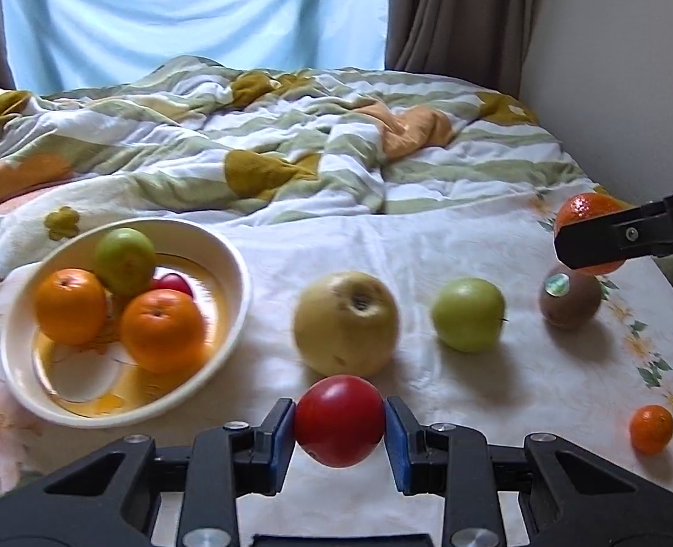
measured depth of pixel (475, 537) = 5.8 cm
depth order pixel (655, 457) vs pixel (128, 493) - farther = Pixel (655, 457)
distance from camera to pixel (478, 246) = 40.2 cm
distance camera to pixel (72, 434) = 24.8 cm
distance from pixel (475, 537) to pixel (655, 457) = 29.4 cm
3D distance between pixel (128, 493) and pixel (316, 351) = 20.3 cm
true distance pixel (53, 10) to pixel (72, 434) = 148.9 cm
